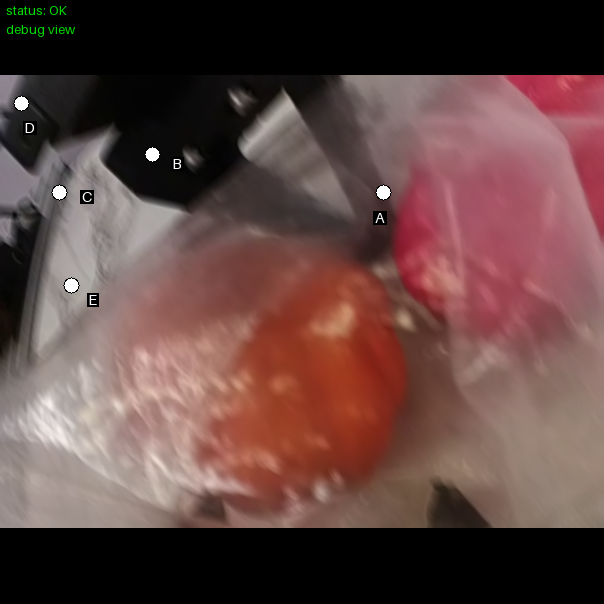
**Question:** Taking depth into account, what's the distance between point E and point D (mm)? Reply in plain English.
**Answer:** Just about 259 mm.

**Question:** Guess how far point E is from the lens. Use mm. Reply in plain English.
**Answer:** Its depth is about 303 mm.

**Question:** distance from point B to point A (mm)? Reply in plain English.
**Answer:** It's about 69 mm.

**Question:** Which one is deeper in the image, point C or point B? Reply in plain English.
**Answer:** Point C, by depth.

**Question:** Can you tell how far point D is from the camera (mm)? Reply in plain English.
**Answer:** Estimated at 75 mm.

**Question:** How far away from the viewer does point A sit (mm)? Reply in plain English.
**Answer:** Approximately 125 mm.

